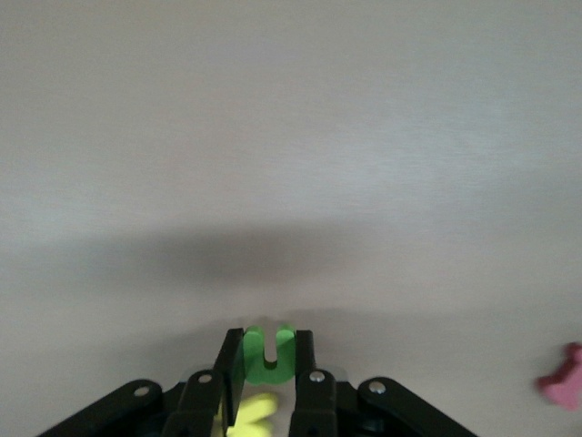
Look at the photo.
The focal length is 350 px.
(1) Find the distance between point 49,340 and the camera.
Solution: 18.6 centimetres
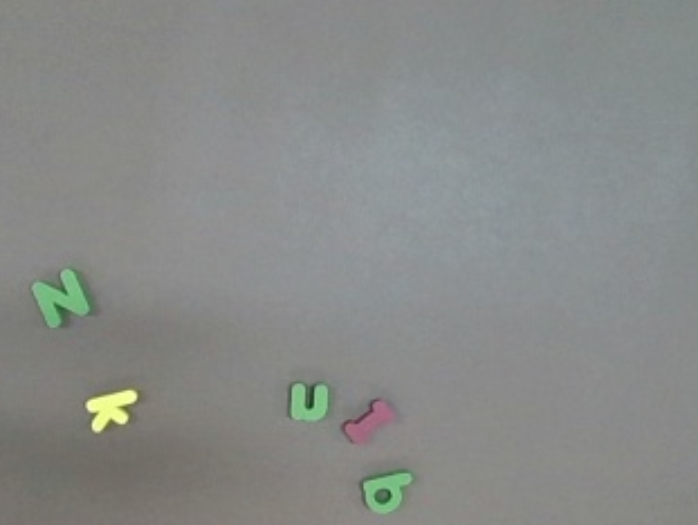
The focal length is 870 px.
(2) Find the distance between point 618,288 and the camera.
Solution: 57.7 centimetres
